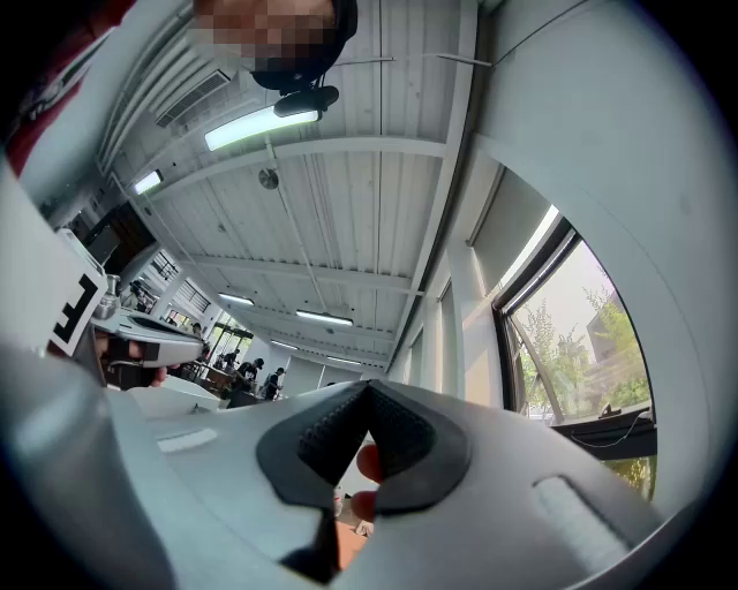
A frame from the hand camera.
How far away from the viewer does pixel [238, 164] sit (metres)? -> That's 1.19 m.
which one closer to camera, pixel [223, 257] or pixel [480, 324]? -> Going with pixel [480, 324].
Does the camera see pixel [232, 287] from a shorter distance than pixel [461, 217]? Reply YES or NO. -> NO
